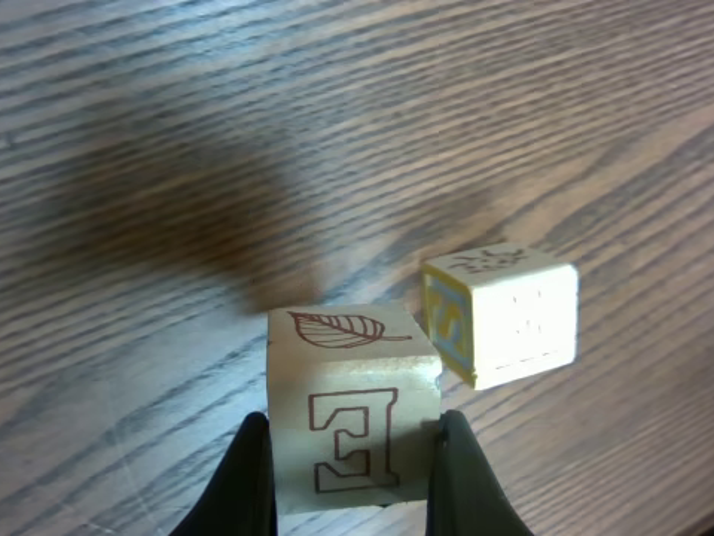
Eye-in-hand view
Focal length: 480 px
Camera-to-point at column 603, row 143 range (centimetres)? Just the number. 15.4
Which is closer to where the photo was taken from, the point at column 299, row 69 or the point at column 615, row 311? point at column 299, row 69
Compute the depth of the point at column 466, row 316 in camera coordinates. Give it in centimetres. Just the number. 12.3
